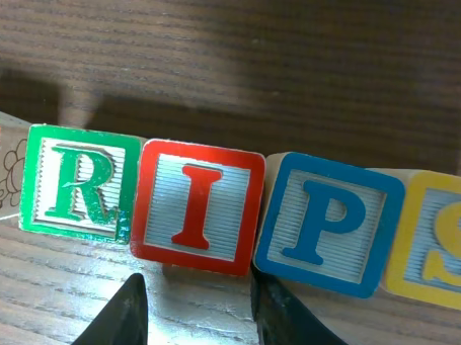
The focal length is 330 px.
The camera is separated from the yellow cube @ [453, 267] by 0.075 m.
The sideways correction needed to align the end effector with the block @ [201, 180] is 0.002 m to the right.
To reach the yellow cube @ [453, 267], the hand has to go right.
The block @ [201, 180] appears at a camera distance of 0.079 m.
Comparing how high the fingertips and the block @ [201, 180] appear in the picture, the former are lower.
